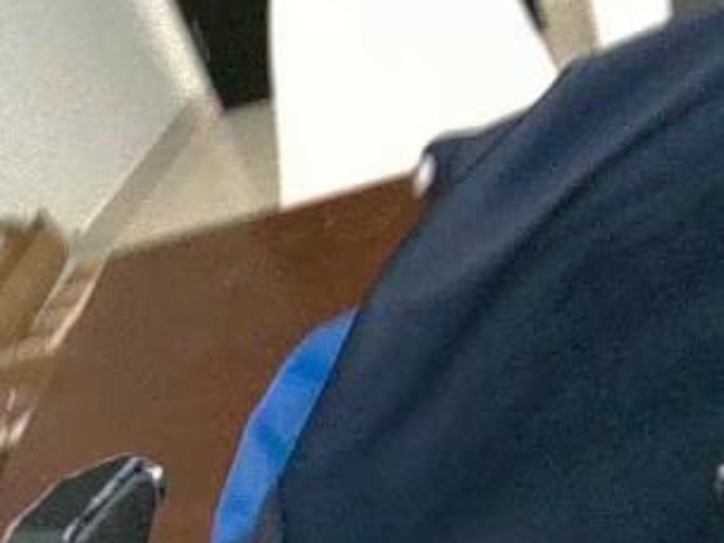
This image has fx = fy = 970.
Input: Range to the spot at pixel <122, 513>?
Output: The depth is 0.098 metres.
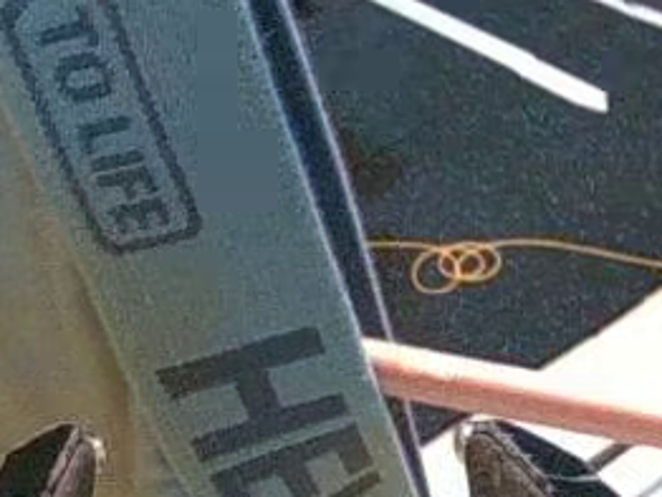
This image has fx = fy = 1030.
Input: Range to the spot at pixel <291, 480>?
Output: The depth is 0.133 metres.
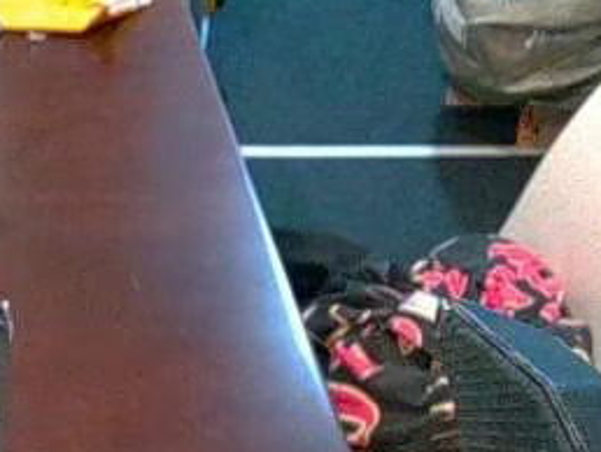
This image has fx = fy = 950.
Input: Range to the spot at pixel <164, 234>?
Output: The depth is 0.448 metres.
